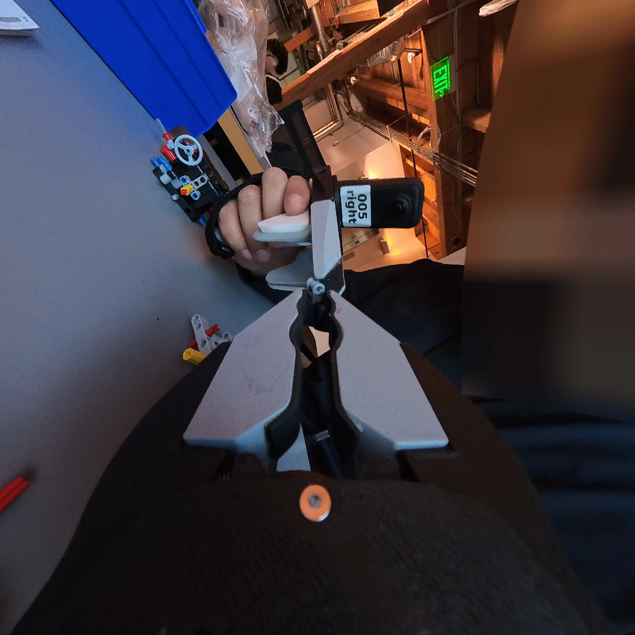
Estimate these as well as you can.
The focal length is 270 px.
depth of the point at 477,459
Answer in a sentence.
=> The camera is separated from the point at 477,459 by 0.061 meters.
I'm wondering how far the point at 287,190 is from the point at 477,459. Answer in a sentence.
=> A string stretched from the point at 477,459 to the point at 287,190 would measure 0.198 meters.
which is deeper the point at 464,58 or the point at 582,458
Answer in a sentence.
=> Between the point at 464,58 and the point at 582,458, the greater distance from the camera belongs to the point at 464,58.
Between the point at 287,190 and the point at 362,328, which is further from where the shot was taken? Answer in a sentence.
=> Of the point at 362,328 and the point at 287,190, the more distant from the viewpoint is the point at 287,190.
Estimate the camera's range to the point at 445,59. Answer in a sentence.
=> In this image, the depth of the point at 445,59 is roughly 3.150 meters.
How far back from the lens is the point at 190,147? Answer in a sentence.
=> The distance from the camera to the point at 190,147 is 0.238 meters.
